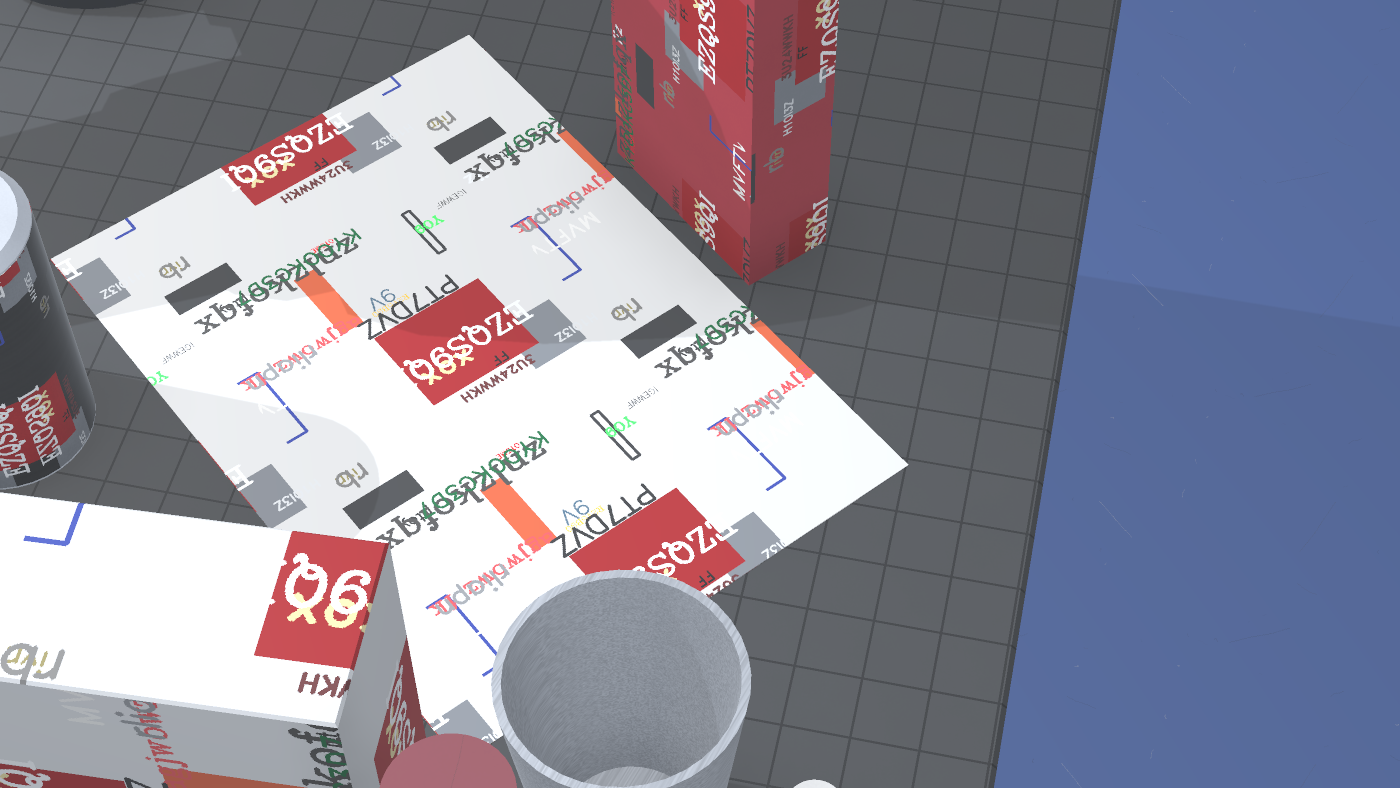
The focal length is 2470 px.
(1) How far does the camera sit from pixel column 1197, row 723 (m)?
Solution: 1.8m
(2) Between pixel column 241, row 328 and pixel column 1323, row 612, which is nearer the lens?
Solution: pixel column 241, row 328
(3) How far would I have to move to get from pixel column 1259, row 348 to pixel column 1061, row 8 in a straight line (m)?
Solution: 0.9m
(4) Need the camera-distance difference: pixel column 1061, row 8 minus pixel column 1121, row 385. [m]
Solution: -0.8m
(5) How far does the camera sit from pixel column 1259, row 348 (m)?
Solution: 2.0m
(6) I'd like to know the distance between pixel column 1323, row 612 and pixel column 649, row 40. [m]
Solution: 1.0m
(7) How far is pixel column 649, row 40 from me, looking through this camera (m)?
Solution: 1.0m
